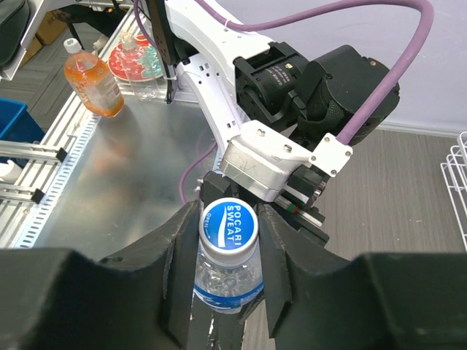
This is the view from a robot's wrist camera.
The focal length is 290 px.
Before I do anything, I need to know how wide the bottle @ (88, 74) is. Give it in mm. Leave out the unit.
97
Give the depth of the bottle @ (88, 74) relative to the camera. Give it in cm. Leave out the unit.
65.5
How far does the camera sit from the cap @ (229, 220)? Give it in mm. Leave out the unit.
137
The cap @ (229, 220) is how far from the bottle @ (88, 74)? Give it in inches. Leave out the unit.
26.2
